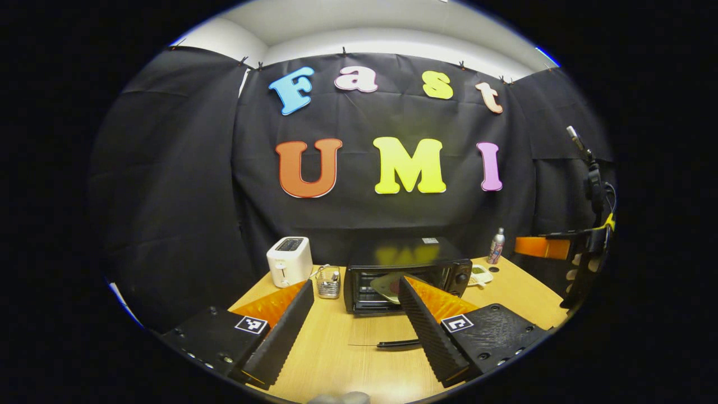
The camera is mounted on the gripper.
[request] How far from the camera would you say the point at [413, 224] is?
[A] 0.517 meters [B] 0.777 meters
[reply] B
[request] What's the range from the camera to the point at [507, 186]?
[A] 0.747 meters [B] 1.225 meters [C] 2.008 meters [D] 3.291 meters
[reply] A
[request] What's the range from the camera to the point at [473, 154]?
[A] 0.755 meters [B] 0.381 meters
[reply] A
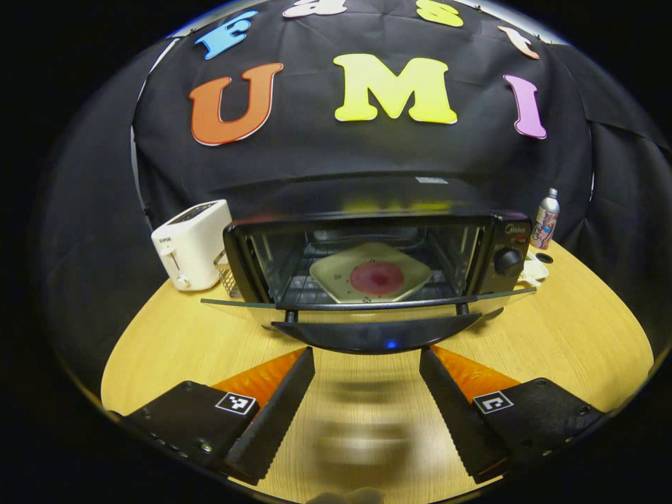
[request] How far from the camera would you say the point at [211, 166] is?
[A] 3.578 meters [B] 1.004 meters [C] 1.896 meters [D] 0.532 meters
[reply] D
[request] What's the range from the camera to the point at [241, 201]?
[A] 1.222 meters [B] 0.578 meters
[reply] B
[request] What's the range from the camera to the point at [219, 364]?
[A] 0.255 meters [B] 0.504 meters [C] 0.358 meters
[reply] A
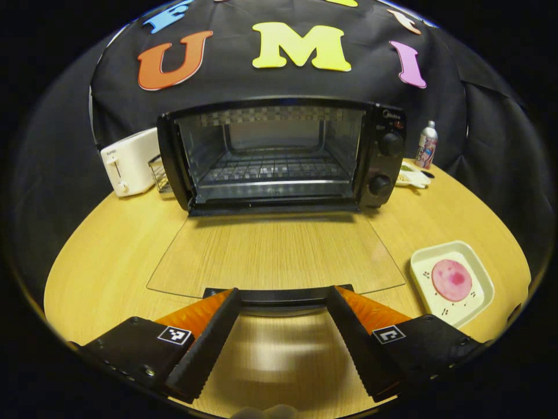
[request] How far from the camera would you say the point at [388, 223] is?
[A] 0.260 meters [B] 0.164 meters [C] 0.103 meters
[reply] A
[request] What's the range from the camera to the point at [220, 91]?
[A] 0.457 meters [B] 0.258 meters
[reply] A
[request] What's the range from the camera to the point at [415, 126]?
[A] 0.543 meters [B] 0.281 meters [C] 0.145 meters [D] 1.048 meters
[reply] A
